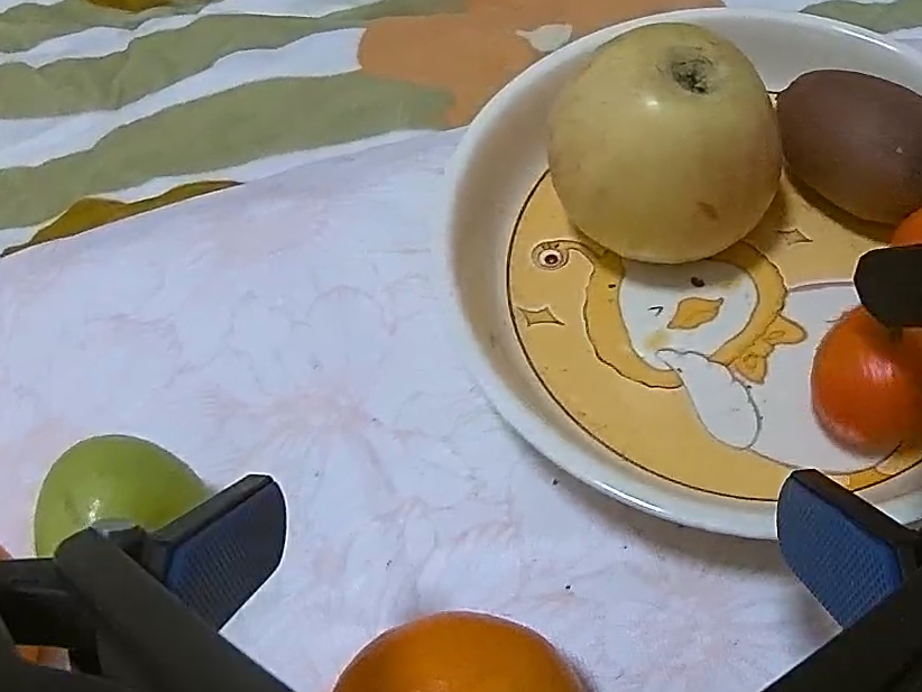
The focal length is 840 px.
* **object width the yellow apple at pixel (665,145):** 0.068 m
